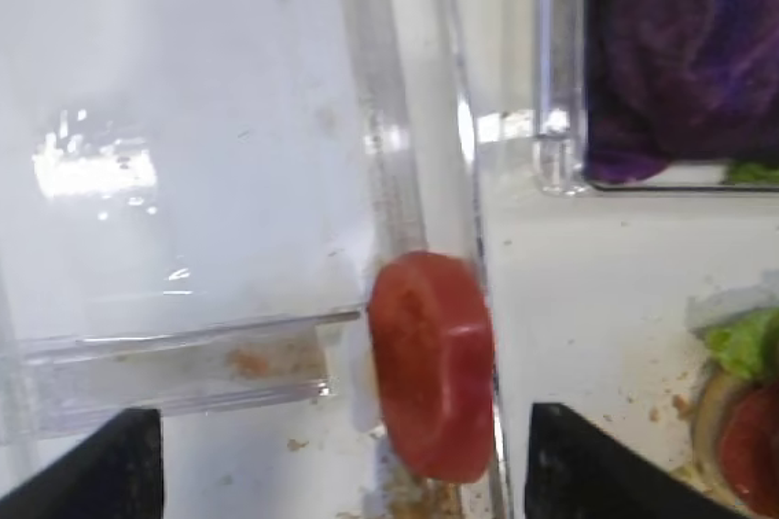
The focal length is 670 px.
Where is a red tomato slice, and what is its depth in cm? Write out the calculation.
Pixel: (432, 363)
Edges: (420, 252), (451, 482)
Size in pixels = √((451 − 420)² + (482 − 252)²) = 232 px
True size ≈ 8.2 cm
Depth = focal length × true size / size in pixels = 670 × 8.2 / 232 = 23.7 cm
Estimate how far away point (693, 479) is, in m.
0.294
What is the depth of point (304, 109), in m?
0.274
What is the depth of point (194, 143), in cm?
27.3
